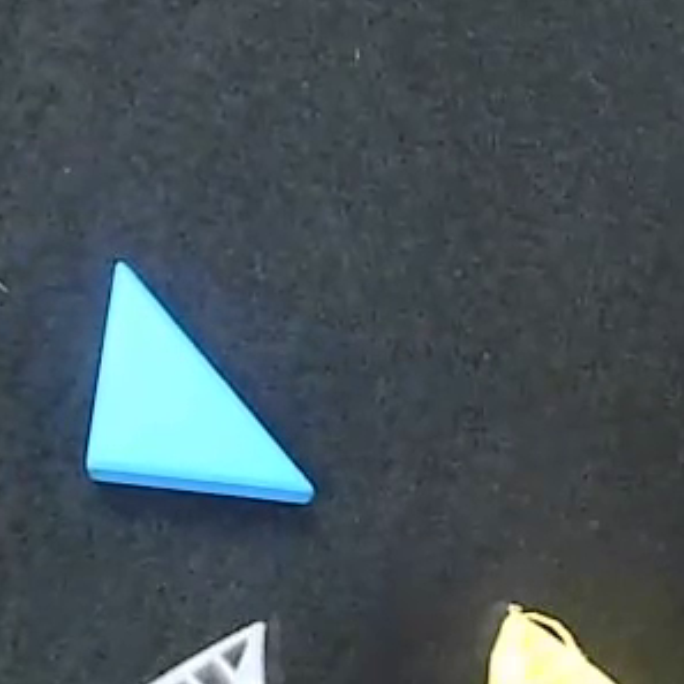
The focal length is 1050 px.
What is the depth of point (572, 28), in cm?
19.4
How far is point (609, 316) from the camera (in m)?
0.181
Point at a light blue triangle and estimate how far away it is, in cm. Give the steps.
Pixel: (176, 406)
Edges: (97, 480), (220, 376)
Apparent size = sqrt((220 - 97)**2 + (480 - 376)**2) = 161 px
True size ~ 2.4 cm
Depth = focal length * true size / apparent size = 1050 * 2.4 / 161 = 15.7 cm
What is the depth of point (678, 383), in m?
0.179
